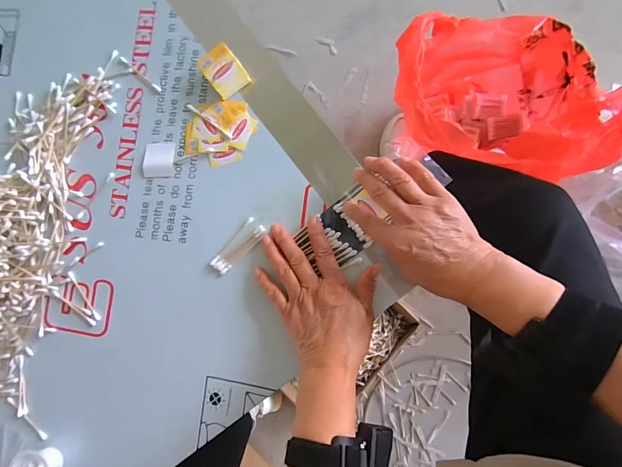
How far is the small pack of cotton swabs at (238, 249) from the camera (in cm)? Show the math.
Endpoints: (261, 224), (218, 274)
True span ≈ 7.7 cm
Apparent span = sqrt((261 - 218)^2 + (274 - 224)^2) = 66 px
Focal length ≈ 340 px
Depth = focal length * true span / apparent span = 340 * 7.7 / 66 = 39.7 cm
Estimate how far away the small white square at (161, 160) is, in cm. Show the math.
Endpoints: (158, 142), (158, 177)
True span ≈ 4.3 cm
Apparent span = 177 - 142 = 35 px
Depth = focal length * true span / apparent span = 340 * 4.3 / 35 = 41.8 cm
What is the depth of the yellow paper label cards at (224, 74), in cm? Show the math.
Endpoints: (208, 51), (239, 91)
True span ≈ 5.9 cm
Apparent span = sqrt((239 - 208)^2 + (91 - 51)^2) = 51 px
Depth = focal length * true span / apparent span = 340 * 5.9 / 51 = 39.3 cm
